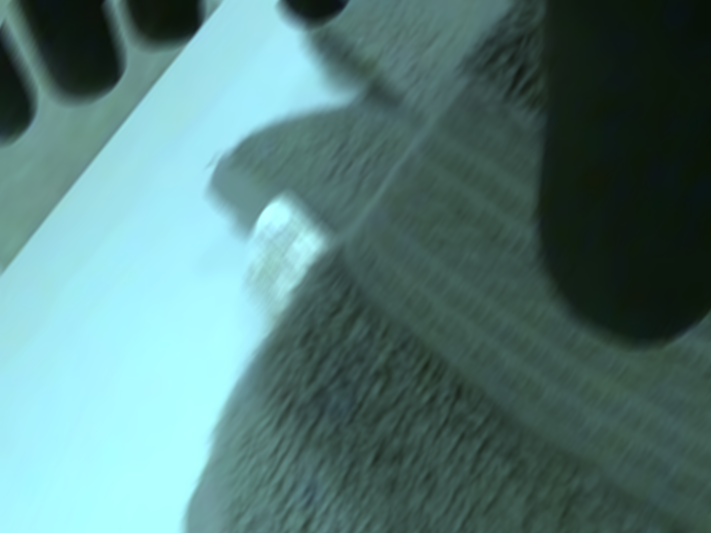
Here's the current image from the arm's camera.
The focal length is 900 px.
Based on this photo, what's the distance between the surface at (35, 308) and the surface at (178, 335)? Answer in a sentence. From the surface at (35, 308) to the surface at (178, 335) it is 206 millimetres.
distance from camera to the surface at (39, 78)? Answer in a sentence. The surface at (39, 78) is at a depth of 628 millimetres.
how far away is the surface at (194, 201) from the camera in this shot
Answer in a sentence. The depth of the surface at (194, 201) is 460 millimetres.
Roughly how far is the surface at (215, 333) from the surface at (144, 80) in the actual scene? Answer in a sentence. The actual distance between the surface at (215, 333) and the surface at (144, 80) is close to 356 millimetres.
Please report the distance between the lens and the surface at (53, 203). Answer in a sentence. The z-distance from the camera to the surface at (53, 203) is 657 millimetres.
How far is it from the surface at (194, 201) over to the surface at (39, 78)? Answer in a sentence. Going straight from the surface at (194, 201) to the surface at (39, 78) covers 245 millimetres.
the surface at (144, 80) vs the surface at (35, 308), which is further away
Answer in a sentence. Comparing how far the surface at (144, 80) and the surface at (35, 308) are from the camera, the farther is the surface at (144, 80).
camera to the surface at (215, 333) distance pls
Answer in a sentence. The depth of the surface at (215, 333) is 355 millimetres.
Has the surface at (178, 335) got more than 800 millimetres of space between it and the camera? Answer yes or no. no
